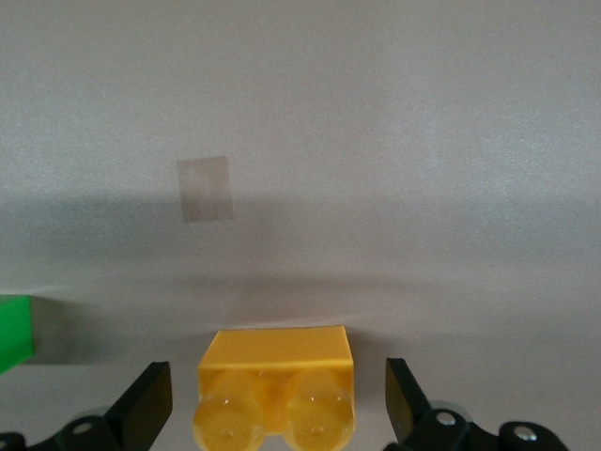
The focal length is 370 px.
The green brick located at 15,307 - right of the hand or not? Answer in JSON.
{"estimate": false}

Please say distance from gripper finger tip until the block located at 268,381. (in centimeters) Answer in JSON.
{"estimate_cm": 2.0}

